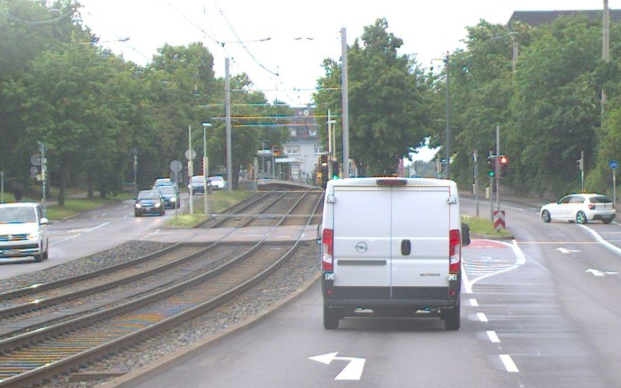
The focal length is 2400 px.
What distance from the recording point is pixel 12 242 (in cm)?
7831

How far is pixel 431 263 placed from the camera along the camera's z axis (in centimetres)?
3385

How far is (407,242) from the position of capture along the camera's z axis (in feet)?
111

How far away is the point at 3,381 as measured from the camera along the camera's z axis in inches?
975

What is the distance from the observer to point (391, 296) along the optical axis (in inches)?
1333
